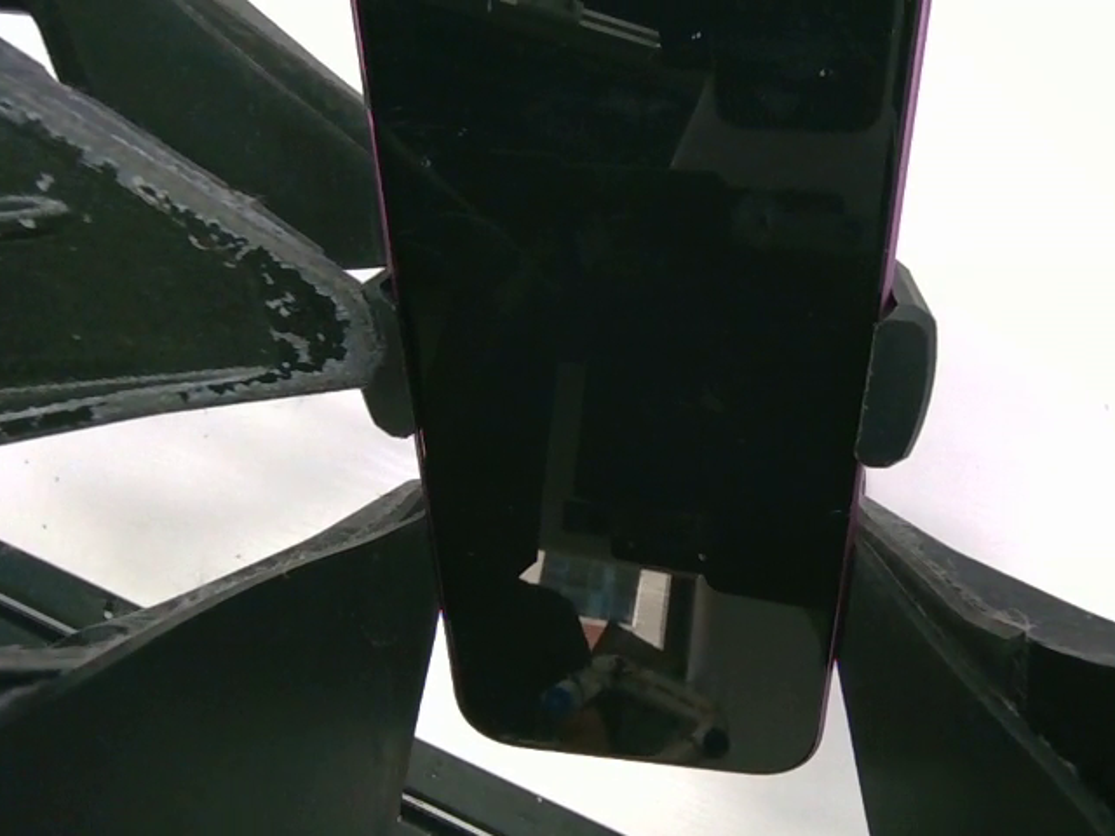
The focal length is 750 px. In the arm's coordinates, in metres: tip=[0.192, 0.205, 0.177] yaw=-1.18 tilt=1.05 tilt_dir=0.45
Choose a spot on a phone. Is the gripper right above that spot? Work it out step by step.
Phone: at (640, 148)
Spot straight below the gripper: (635, 506)
Error right in the picture ~ 0.007 m
Error up in the picture ~ 0.039 m
Picture right, in the arm's axes = (cos(yaw), sin(yaw)) = (cos(-1.18), sin(-1.18)) = (0.381, -0.925)
Picture up, in the arm's axes = (-sin(yaw), cos(yaw)) = (0.925, 0.381)
Move = error right * picture right + error up * picture up = 0.007 * (0.381, -0.925) + 0.039 * (0.925, 0.381) = (0.039, 0.008) m
Target = tip + move = (0.192, 0.205) + (0.039, 0.008) = (0.231, 0.213) m
Length of the move = sqrt(0.039**2 + 0.008**2) = 0.040 m
Lined up (within 0.02 m)? 0.040 >= 0.02, so no
